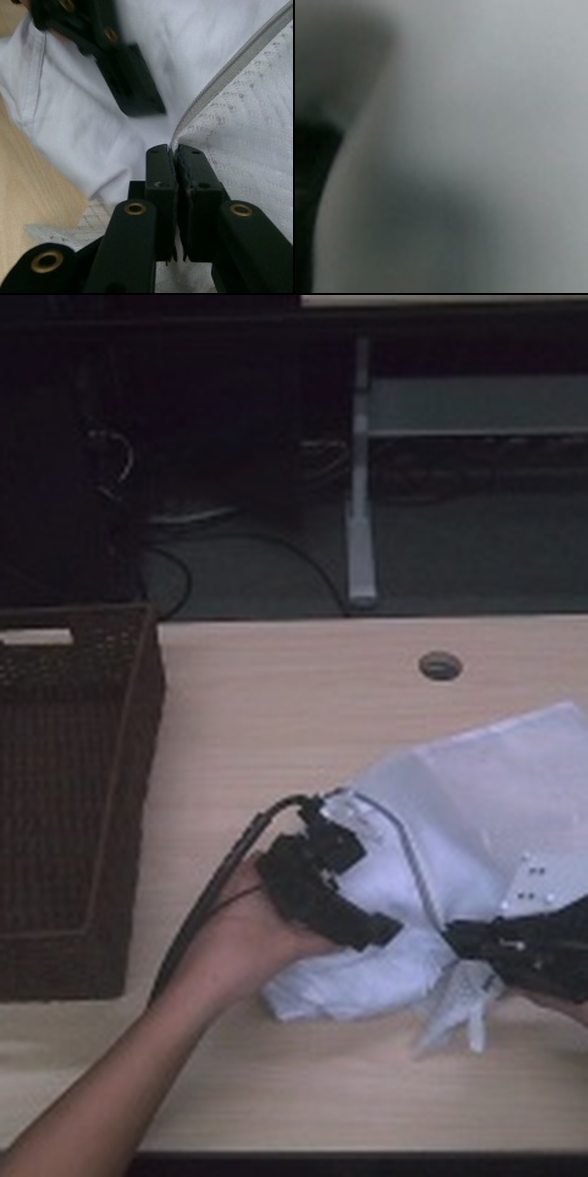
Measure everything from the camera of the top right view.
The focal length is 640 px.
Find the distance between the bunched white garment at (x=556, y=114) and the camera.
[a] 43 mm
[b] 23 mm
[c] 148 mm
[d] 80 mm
d
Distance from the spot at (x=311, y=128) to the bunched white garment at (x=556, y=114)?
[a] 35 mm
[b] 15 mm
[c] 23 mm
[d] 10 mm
a
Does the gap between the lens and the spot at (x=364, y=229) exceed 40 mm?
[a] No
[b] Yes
b
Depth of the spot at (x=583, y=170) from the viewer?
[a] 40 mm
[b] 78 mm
b
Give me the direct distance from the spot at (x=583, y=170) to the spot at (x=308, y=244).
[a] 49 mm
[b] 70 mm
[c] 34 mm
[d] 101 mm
c
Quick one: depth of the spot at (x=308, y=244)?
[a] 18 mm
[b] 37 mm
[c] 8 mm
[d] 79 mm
d
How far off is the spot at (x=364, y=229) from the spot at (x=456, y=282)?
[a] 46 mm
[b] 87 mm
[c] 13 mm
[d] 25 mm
c
